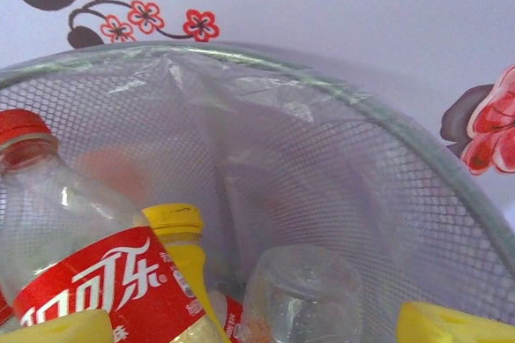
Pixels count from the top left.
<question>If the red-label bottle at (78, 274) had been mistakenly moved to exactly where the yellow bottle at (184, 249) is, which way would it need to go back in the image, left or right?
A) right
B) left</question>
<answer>B</answer>
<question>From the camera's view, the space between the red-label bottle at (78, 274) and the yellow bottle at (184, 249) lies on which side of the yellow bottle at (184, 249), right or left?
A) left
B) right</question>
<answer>A</answer>
